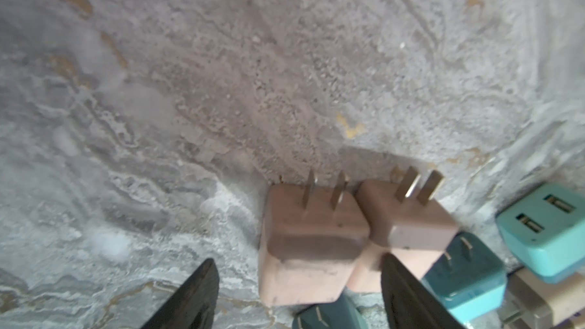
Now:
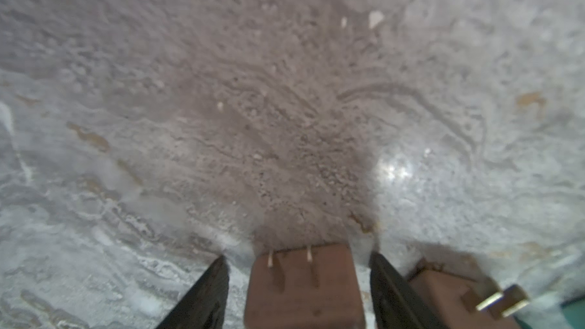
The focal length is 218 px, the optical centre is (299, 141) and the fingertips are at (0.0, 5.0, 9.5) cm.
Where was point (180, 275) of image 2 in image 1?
[158, 198]
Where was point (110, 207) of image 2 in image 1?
[82, 99]
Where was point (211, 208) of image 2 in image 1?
[203, 103]
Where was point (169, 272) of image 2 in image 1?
[146, 193]
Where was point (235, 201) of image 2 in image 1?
[229, 94]
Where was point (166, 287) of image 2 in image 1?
[139, 216]
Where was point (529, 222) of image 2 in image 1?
[474, 126]
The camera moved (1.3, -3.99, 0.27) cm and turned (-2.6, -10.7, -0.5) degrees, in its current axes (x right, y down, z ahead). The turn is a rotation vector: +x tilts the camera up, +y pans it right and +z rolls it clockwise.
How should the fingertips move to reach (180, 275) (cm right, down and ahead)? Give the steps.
Match in image 1: (158, 198)
Lens distortion: small
Without the rotation = (158, 198) rotated by (2.6, 10.7, 0.5) degrees = (211, 182)
Shift in y = 182 - 275 = -93 px
Pixels from centre = 182 - 141 = 41 px
Depth = (focal length * move down - pixels from centre * move ahead) / shift = (218 * (-3.99) - 41 * 0.27) / (-93) = (-869.82 - 11.07) / (-93) = -880.89 / (-93) = 9.5 cm
Right of the camera: about -5.2 cm
Down from the camera: about 5.5 cm
From the fingertips = (right, down, depth) - fingertips = (-5.2, 5.5, 9.5) - (0.0, 5.0, 9.5) = (-5.2, 0.5, 0.0) cm
Between the fingers? no
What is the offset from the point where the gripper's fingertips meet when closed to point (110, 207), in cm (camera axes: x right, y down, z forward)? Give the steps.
Match in image 1: (82, 99)
Lens distortion: small
Without the rotation = (82, 99) rotated by (2.6, 10.7, 0.5) degrees = (150, 94)
Shift in y = 94 - 207 = -113 px
Pixels from centre = 94 - 141 = -47 px
Depth = (focal length * move down - pixels from centre * move ahead) / shift = (218 * (-3.99) - (-47) * 0.27) / (-113) = (-869.82 - (-12.69)) / (-113) = -857.13 / (-113) = 7.6 cm
Right of the camera = (x - centre x) * depth / focal length = (110 - 299) * 7.6 / 218 = -6.6 cm
Down from the camera = (y - centre y) * depth / focal length = (207 - 141) * 7.6 / 218 = 2.3 cm
From the fingertips = (right, down, depth) - fingertips = (-6.6, 2.3, 7.6) - (0.0, 5.0, 9.5) = (-6.6, -2.7, -1.9) cm
Between the fingers? no
